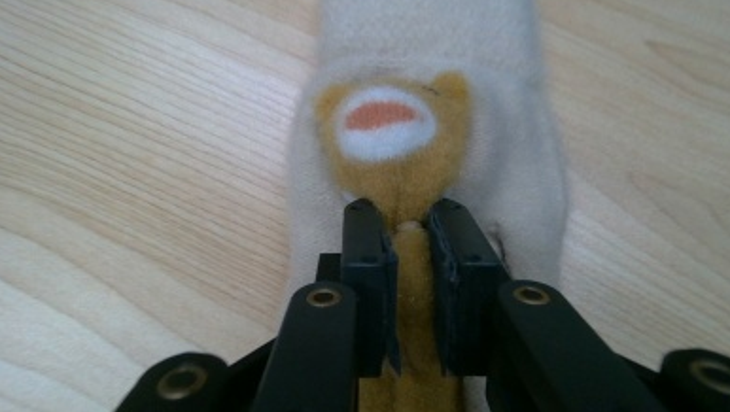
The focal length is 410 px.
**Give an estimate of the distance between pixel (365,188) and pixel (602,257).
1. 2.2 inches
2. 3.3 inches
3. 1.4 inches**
2.

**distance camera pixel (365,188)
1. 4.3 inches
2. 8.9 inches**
1.

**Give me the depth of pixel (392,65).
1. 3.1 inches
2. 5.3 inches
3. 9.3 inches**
2.

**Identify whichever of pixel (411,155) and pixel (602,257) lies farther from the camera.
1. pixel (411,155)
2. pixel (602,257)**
2.

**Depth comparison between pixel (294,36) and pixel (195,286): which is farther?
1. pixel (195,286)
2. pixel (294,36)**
2.

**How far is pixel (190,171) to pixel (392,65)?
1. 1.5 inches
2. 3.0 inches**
2.

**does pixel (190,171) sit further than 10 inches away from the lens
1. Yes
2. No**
2.

